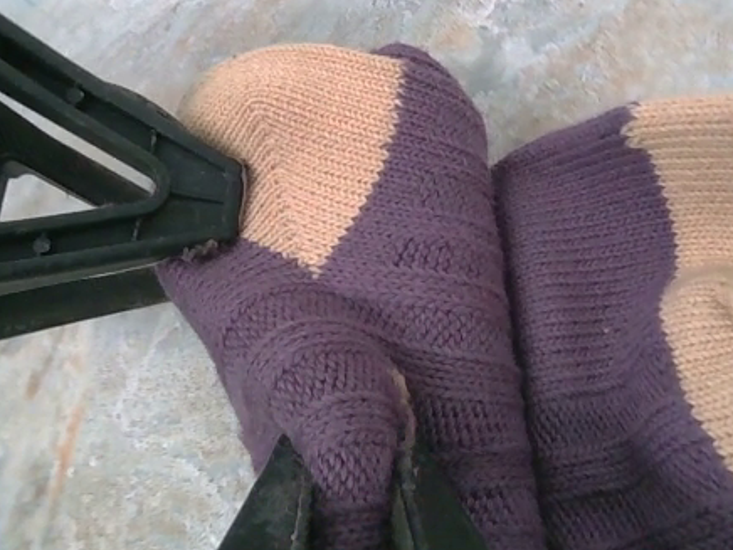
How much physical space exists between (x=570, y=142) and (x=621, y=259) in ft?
0.075

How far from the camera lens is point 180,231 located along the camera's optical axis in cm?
11.0

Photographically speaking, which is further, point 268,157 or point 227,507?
point 227,507

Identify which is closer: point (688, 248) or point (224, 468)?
point (688, 248)

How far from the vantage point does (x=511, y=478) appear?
92 millimetres

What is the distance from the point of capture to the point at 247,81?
0.370 ft

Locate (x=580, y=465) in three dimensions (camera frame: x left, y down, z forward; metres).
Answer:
(-0.031, 0.027, 0.098)

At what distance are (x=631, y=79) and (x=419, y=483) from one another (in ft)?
0.320

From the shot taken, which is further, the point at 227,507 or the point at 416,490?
the point at 227,507

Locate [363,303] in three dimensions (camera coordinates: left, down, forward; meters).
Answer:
(0.000, 0.004, 0.097)

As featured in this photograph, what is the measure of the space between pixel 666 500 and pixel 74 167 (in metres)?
0.144

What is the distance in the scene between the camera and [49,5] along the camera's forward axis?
19.58 inches

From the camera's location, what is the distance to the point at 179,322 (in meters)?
0.197

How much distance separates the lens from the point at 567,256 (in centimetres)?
11.0

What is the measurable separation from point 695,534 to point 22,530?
0.193 m

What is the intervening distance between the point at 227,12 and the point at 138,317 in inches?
5.52

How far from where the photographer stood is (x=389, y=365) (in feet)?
0.289

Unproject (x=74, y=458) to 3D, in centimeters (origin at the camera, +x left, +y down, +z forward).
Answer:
(8.9, 5.6, 20.1)

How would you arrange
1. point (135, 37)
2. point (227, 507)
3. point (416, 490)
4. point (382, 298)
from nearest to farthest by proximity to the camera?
1. point (416, 490)
2. point (382, 298)
3. point (227, 507)
4. point (135, 37)

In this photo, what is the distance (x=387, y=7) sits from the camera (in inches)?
7.80

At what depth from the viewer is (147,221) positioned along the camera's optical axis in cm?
10.9

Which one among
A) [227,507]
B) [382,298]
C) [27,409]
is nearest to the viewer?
[382,298]

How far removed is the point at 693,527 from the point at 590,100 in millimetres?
85
